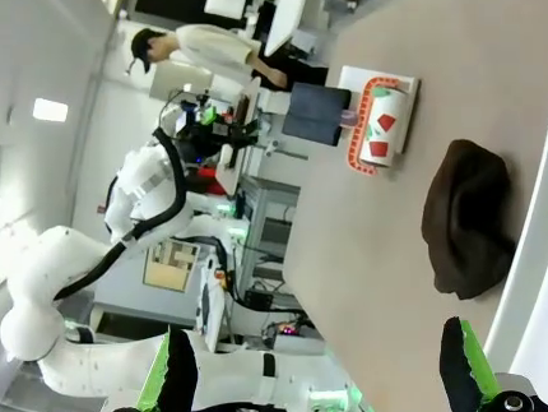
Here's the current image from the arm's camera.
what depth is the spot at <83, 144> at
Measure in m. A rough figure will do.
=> 5.25m
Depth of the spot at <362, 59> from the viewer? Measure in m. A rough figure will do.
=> 0.86m
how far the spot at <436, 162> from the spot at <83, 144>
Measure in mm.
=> 5369mm
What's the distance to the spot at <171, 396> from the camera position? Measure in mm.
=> 114mm
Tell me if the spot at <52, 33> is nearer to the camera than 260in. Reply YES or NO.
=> YES
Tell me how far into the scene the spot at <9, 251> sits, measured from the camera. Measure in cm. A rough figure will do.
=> 370cm
